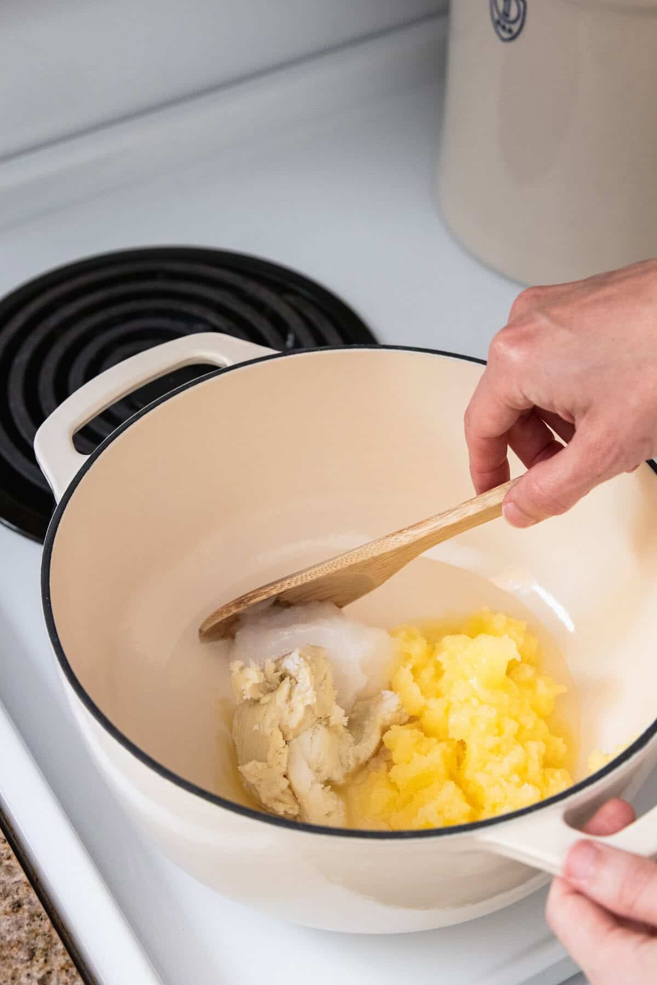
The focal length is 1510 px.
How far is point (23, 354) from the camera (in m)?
0.816
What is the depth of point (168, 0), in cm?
87.6
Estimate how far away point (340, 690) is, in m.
0.685
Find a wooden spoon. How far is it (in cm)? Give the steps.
Pixel: (358, 566)
Opposite edges: (199, 633), (512, 482)
Span in pixels = √((512 − 199)² + (633 − 482)²) = 348 px
True span ≈ 15.8 cm
Distance = focal length × true span / span in pixels = 1510 × 15.8 / 348 = 68.6 cm
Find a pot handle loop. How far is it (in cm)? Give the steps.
Pixel: (119, 387)
Opposite edges: (34, 452), (230, 336)
Span in pixels = √((230 − 34)² + (452 − 336)²) = 228 px
True span ≈ 10.3 cm
Distance = focal length × true span / span in pixels = 1510 × 10.3 / 228 = 68.2 cm
